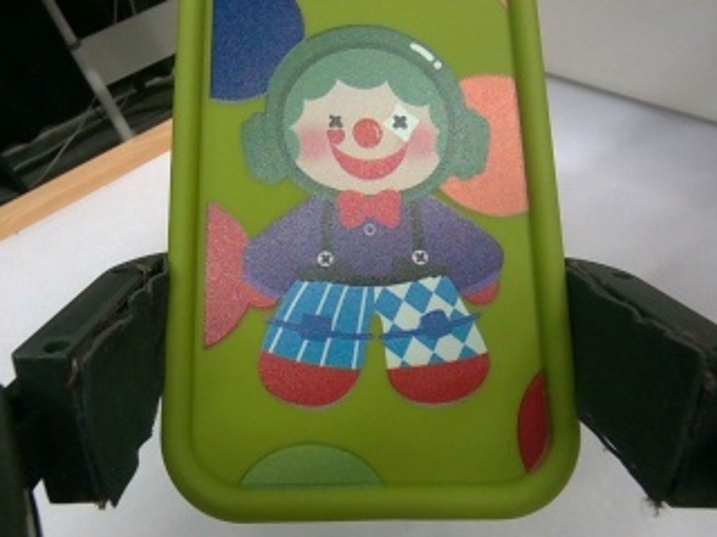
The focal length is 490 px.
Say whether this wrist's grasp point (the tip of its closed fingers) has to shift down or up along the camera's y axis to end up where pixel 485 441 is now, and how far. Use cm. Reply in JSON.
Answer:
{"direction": "down", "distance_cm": 2.1}

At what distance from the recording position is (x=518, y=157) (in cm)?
9.1

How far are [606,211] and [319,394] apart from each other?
0.760 feet

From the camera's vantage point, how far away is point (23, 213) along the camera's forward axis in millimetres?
399

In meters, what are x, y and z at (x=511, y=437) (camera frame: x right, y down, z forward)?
(0.026, 0.028, 0.084)

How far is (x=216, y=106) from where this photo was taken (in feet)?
0.288

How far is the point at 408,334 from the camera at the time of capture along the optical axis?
0.084 metres

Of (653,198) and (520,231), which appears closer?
(520,231)

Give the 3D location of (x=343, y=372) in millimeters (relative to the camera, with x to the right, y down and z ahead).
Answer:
(-3, 18, 82)

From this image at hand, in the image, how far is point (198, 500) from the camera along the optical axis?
7.6 centimetres

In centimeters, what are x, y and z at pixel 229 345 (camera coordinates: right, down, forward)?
(-2.2, 1.3, 8.1)

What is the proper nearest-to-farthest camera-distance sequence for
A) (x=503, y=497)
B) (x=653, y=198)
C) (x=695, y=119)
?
(x=503, y=497) → (x=653, y=198) → (x=695, y=119)

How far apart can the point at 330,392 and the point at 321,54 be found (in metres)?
0.062

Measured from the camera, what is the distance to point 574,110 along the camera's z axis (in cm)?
32.4

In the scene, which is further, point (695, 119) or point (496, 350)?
point (695, 119)

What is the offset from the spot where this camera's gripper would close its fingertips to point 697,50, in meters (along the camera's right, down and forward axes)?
(0.179, -0.123, 0.158)

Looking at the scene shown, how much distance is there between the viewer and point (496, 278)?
87 mm

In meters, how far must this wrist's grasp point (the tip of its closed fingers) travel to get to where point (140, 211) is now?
0.276

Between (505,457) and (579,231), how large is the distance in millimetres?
200

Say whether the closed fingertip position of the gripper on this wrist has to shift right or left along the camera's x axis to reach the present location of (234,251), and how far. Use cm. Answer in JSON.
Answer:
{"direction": "left", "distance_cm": 2.2}

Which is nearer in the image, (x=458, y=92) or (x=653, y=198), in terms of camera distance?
(x=458, y=92)

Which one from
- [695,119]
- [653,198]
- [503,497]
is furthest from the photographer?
[695,119]

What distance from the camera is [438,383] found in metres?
0.084

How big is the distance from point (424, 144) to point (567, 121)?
26.7cm

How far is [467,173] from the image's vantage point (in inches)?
3.54
